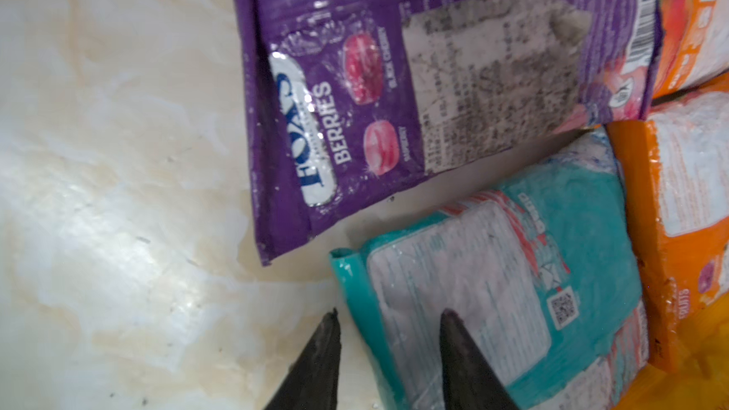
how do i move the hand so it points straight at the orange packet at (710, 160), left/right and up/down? 15.5 cm to the right, then 2.9 cm up
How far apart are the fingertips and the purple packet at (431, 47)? around 8.4 cm
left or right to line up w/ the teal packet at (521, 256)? right
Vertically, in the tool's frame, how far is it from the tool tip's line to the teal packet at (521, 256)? 1.1 cm up
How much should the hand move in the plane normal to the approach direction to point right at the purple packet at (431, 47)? 1.4 cm to the right, then 8.0 cm up
